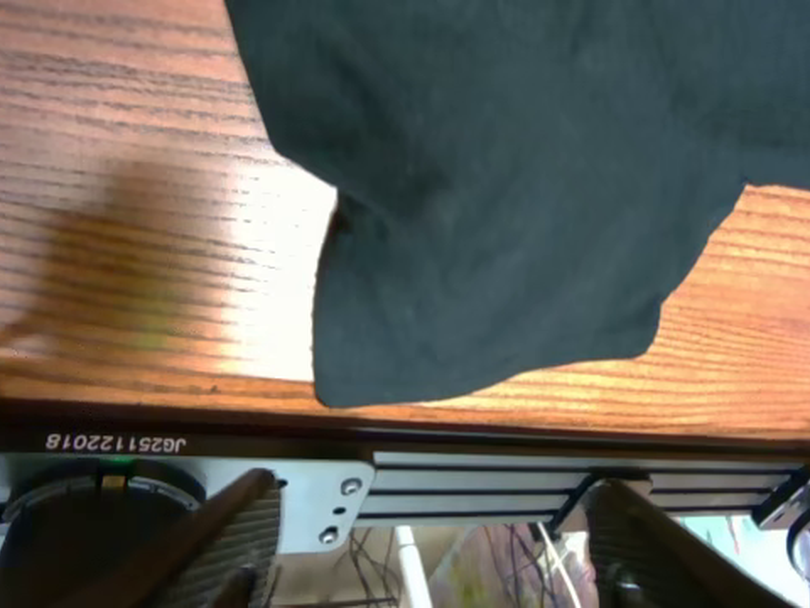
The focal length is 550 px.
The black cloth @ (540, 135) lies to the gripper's right.
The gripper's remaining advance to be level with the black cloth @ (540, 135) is 12.3 centimeters.
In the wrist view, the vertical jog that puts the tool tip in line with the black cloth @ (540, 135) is 4.2 centimeters up.
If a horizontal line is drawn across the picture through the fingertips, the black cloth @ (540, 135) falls above it.
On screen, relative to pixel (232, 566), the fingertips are higher.
